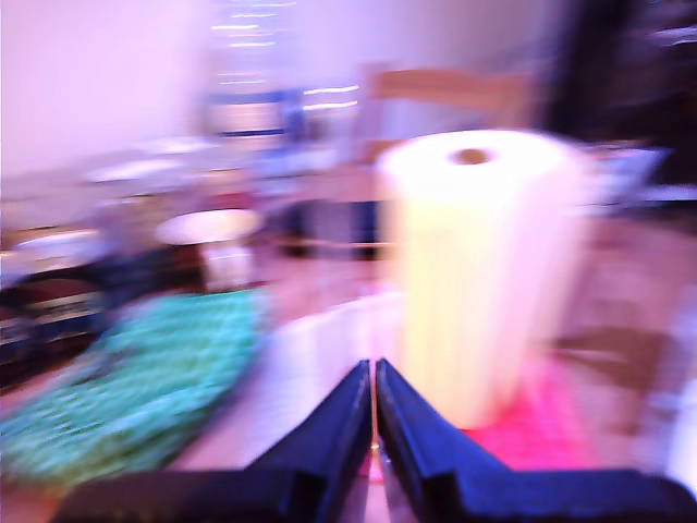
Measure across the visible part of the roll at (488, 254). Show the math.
Actual size ≈ 22.4 cm
Opposite edges: (484, 131), (495, 417)
Size in the image = √((495 - 484)² + (417 - 131)²) = 286 px
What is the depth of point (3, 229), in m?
0.48
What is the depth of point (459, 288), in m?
0.32
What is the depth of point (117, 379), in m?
0.43
